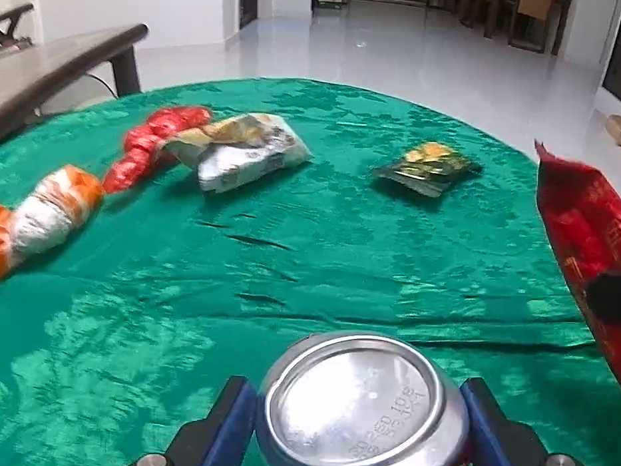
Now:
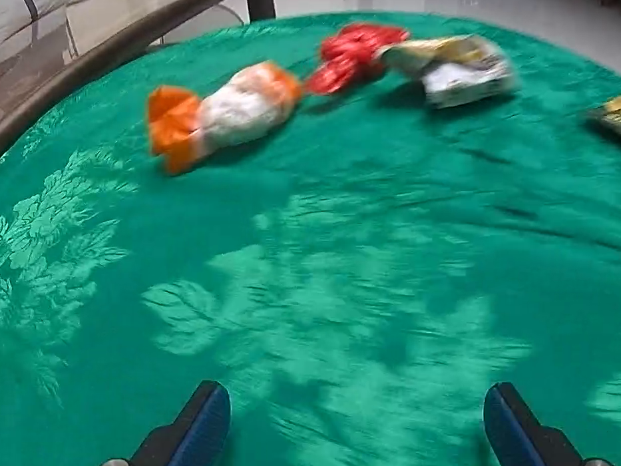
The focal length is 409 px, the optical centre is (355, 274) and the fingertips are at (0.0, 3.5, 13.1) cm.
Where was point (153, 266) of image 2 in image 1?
out of view
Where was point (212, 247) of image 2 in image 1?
[15, 351]
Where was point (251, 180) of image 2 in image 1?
[48, 286]
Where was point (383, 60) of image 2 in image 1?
[167, 151]
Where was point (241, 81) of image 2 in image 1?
[43, 190]
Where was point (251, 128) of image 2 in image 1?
[49, 237]
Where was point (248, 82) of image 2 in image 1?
[48, 191]
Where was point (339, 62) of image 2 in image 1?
[134, 156]
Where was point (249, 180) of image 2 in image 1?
[46, 287]
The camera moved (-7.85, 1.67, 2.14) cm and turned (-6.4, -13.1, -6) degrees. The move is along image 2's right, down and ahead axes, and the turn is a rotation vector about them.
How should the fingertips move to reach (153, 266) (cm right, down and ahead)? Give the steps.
Match in image 1: out of view, so can't triangulate
Depth ≈ 17.2 cm
Right of the camera ≈ -9.3 cm
Down from the camera ≈ -0.4 cm
From the fingertips = (right, down, depth) − fingertips = (-9.3, -0.4, 17.2) − (0.0, 3.5, 13.1) = (-9.3, -3.9, 4.1) cm
Between the fingers? no
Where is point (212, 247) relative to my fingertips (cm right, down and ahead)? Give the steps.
Match in image 1: (15, 351)
Lens distortion: too large to triangulate
Depth ≈ 17.8 cm
Right of the camera ≈ -6.5 cm
Down from the camera ≈ -1.2 cm
From the fingertips = (right, down, depth) − fingertips = (-6.5, -1.2, 17.8) − (0.0, 3.5, 13.1) = (-6.5, -4.7, 4.7) cm
Between the fingers? no
